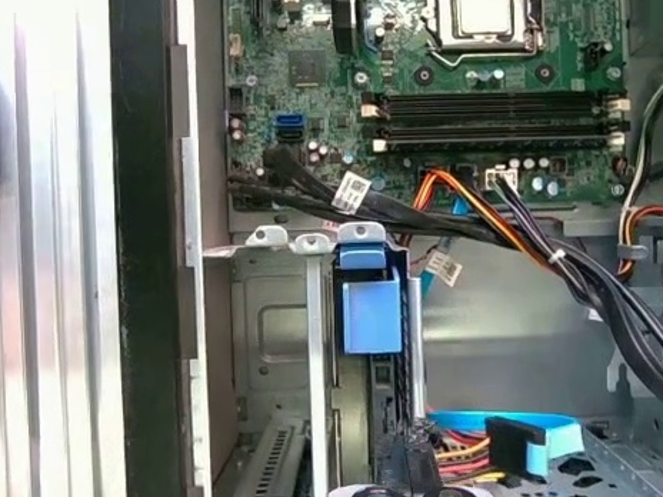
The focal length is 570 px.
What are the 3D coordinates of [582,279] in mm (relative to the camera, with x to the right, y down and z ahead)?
(130, 16, 284)

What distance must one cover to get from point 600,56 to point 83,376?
15.17 inches

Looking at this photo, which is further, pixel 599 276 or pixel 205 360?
pixel 599 276

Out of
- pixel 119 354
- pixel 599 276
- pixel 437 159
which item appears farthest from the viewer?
pixel 437 159

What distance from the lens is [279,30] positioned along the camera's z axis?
34.5 centimetres

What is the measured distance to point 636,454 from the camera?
0.326m

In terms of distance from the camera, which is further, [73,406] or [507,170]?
[73,406]

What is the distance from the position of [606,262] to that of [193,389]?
0.899 feet

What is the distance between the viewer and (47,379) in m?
0.375

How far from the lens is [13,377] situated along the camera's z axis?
376mm

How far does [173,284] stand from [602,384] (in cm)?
29.7

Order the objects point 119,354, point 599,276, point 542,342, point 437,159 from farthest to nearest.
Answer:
point 542,342 > point 437,159 > point 599,276 > point 119,354

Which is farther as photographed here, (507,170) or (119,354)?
(507,170)

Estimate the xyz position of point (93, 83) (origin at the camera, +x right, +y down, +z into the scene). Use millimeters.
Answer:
(-152, -106, 368)

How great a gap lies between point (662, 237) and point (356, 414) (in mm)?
205

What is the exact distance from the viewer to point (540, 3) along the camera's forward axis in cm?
33.7

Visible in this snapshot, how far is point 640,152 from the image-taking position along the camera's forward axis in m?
0.333

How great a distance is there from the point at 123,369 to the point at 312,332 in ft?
0.214

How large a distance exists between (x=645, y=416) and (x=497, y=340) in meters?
0.098

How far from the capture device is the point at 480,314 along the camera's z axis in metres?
0.364

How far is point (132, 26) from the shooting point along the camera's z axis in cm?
19.0

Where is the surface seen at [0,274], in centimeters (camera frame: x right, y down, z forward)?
(-21.1, 1.7, 37.4)

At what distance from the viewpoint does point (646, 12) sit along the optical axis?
0.325 meters
